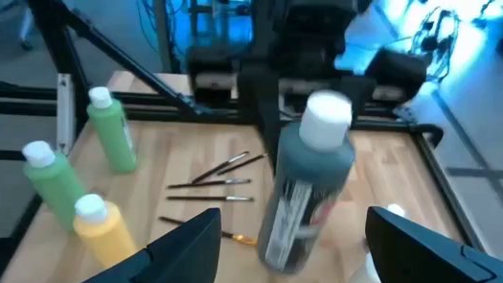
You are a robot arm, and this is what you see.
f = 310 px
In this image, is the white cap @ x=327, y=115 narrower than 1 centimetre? No.
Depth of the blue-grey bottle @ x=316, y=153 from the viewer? 17.8 centimetres.
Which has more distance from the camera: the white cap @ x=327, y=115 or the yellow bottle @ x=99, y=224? The yellow bottle.
